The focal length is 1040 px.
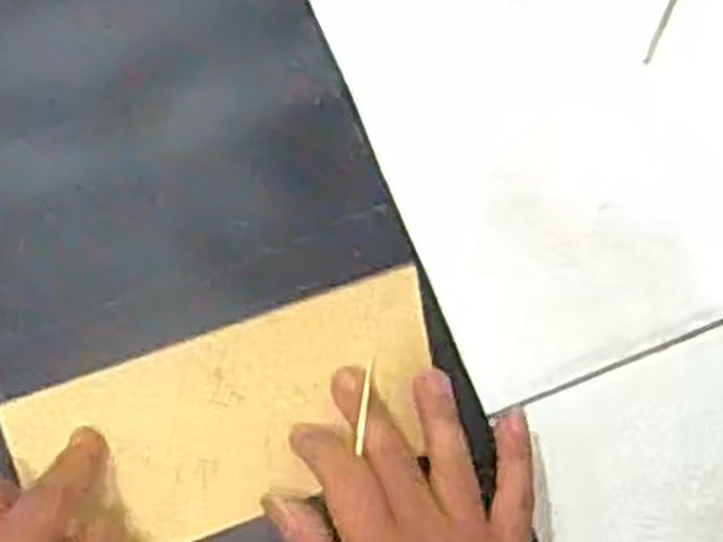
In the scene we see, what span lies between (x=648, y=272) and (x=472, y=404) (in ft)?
0.364

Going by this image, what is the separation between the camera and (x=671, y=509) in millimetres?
490

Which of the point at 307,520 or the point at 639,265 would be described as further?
the point at 639,265

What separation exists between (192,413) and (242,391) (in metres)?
0.024

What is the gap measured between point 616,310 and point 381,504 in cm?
16.5

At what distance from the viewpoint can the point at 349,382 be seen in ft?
1.531

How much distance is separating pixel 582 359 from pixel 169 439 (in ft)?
0.666

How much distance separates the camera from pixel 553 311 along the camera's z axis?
51.2 cm

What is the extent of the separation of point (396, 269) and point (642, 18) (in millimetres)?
183

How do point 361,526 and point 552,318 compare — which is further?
point 552,318

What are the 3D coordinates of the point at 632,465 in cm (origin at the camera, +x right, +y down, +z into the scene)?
(12.6, 9.2, 48.8)

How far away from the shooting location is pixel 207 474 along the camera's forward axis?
18.05 inches

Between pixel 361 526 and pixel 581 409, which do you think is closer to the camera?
pixel 361 526

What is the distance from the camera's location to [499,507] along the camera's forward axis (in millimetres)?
445

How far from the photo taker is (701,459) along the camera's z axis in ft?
1.622

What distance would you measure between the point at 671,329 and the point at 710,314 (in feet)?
0.065

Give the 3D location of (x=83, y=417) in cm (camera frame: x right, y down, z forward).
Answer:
(-12.2, 6.5, 45.0)

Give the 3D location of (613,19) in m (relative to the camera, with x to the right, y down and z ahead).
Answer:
(0.124, -0.123, 0.537)

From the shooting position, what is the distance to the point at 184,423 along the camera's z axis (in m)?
0.461

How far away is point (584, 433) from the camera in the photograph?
0.488m

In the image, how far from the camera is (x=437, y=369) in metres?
0.474
